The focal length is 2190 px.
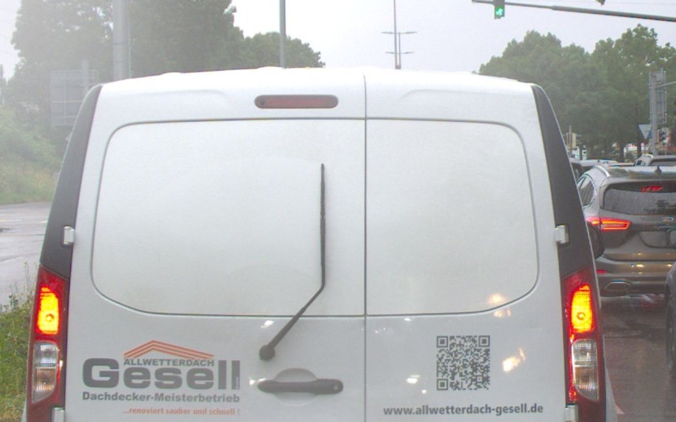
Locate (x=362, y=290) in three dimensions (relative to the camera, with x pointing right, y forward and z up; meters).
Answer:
(0.07, 6.00, -0.22)

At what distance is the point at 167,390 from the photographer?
19.7 feet

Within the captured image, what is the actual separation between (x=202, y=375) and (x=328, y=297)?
1.33ft

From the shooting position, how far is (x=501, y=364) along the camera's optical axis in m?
6.01

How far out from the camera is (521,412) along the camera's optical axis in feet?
19.8

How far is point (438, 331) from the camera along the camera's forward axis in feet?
19.7

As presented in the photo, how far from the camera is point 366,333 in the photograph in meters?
6.02

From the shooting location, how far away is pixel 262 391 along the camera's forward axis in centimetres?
600

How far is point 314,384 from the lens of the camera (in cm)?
601

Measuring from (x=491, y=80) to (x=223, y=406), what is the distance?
3.82 ft

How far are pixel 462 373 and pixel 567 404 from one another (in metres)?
0.31

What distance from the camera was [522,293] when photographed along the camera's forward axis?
6.05 meters

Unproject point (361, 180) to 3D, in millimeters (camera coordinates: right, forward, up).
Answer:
(67, 6038, 84)

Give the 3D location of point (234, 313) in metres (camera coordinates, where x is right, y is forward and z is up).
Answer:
(-0.28, 6.03, -0.28)

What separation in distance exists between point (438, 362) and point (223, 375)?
1.94ft

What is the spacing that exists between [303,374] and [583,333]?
78 cm

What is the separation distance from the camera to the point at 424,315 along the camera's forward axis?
602 centimetres

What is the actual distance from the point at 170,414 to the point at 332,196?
739mm
